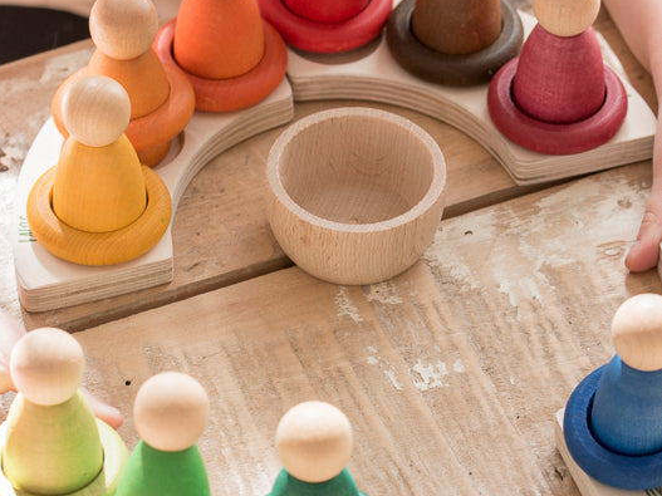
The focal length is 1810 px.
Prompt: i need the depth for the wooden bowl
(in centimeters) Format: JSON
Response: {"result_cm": 68.4}

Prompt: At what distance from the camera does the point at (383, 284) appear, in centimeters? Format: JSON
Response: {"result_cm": 65.5}

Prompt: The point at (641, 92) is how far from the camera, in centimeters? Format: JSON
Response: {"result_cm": 71.5}

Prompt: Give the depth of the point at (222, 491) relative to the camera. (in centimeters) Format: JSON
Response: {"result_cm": 60.0}

